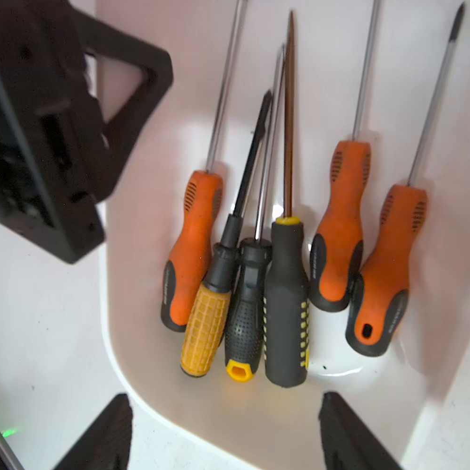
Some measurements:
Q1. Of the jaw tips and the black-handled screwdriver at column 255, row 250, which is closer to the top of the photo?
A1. the black-handled screwdriver at column 255, row 250

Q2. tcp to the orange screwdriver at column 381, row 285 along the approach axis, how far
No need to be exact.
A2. 7 cm

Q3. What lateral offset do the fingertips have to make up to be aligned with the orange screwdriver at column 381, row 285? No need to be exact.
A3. right: 7 cm

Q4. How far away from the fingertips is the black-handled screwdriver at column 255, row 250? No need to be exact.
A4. 10 cm

